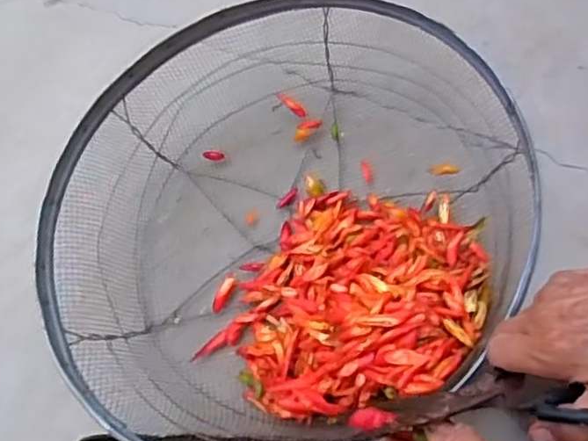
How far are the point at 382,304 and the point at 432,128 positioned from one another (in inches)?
9.66

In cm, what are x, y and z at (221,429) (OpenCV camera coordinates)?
(-5.7, 17.3, 58.0)

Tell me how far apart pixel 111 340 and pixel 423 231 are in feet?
0.996

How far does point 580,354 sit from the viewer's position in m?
0.357

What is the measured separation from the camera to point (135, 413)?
57.9cm

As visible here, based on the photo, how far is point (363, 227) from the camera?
0.646 metres

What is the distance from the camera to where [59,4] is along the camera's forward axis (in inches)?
35.09

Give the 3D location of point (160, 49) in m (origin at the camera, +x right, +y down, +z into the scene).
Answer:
(-0.137, -0.178, 0.664)

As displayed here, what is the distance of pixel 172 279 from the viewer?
687 millimetres

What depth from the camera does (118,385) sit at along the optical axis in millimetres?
588

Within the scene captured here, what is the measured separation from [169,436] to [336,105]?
14.76 inches

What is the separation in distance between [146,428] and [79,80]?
0.457 meters

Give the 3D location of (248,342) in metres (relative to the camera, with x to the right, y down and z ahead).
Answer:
(-0.040, 0.113, 0.642)

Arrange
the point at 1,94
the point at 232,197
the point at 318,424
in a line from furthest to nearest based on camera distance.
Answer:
the point at 1,94, the point at 232,197, the point at 318,424

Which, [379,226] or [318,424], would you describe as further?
[379,226]

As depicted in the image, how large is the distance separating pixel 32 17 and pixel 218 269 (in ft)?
1.573

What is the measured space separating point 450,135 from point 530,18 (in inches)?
8.22

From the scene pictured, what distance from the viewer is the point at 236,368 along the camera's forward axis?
63.1cm

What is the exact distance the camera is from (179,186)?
0.730m

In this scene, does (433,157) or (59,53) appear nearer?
(433,157)

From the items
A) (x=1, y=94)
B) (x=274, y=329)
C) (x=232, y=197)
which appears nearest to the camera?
(x=274, y=329)

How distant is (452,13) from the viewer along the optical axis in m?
0.750
